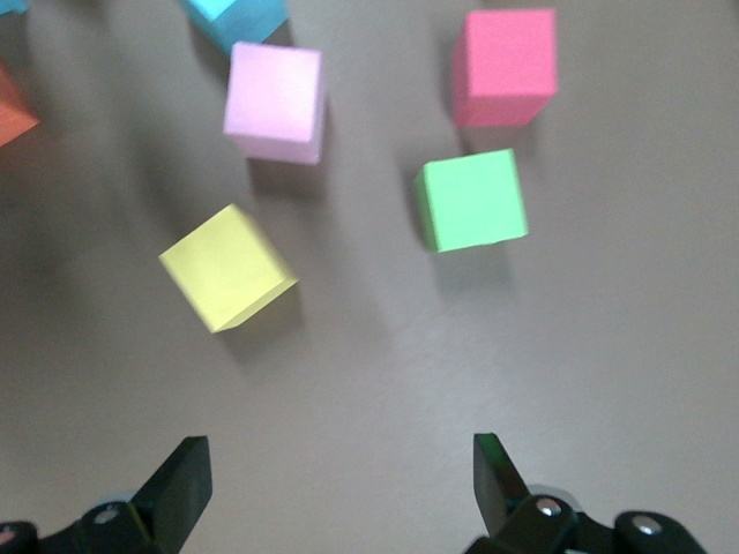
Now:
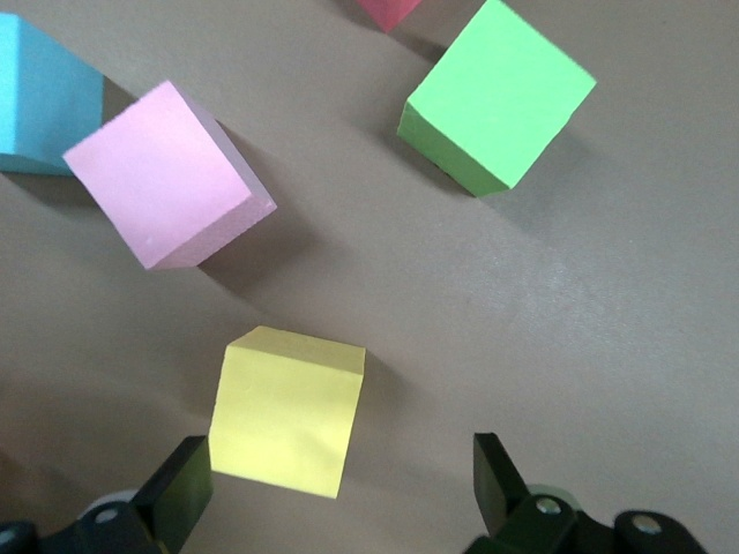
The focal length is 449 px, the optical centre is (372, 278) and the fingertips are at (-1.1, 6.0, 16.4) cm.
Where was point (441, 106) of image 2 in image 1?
[439, 181]
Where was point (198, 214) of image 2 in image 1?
[275, 127]
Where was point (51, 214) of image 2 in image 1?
[193, 63]
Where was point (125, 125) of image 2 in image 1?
[277, 56]
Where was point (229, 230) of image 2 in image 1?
[281, 152]
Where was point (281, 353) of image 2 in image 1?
[251, 235]
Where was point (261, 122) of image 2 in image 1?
[349, 113]
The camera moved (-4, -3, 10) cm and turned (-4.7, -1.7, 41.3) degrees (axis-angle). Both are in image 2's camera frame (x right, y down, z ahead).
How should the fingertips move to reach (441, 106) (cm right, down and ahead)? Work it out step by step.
Match in image 1: (439, 181)
Lens distortion: small
Corrected for the turn = (439, 181) rotated by (4.7, 1.7, -41.3) degrees = (357, 119)
Parallax in x = 357 - 441 = -84 px
Pixels from centre = 357 - 372 = -15 px
Depth = (focal length * move right - pixels from centre * move ahead) / parallax = (449 * (-4) - (-15) * 10) / (-84) = (-1796 - (-150)) / (-84) = -1646 / (-84) = 19.6 cm
Right of the camera = (x - centre x) * depth / focal length = (441 - 372) * 19.6 / 449 = 3.0 cm
Down from the camera = (y - centre y) * depth / focal length = (106 - 278) * 19.6 / 449 = -7.5 cm
From the fingertips = (right, down, depth) - fingertips = (3.0, -7.5, 19.6) - (-1.1, 6.0, 16.4) = (4.1, -13.5, 3.2) cm
Is that point where the fingertips would close? no
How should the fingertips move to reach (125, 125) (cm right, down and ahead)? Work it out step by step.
Match in image 1: (277, 56)
Lens distortion: small
Corrected for the turn = (277, 56) rotated by (4.7, 1.7, -41.3) degrees = (148, 133)
Parallax in x = 148 - 125 = 23 px
Pixels from centre = 148 - 372 = -224 px
Depth = (focal length * move right - pixels from centre * move ahead) / parallax = (449 * (-4) - (-224) * 10) / 23 = (-1796 - (-2240)) / 23 = 444 / 23 = 19.3 cm
Right of the camera = (x - centre x) * depth / focal length = (125 - 372) * 19.3 / 449 = -10.6 cm
Down from the camera = (y - centre y) * depth / focal length = (125 - 278) * 19.3 / 449 = -6.6 cm
From the fingertips = (right, down, depth) - fingertips = (-10.6, -6.6, 19.3) - (-1.1, 6.0, 16.4) = (-9.5, -12.6, 2.9) cm
Is that point where the fingertips would close? no
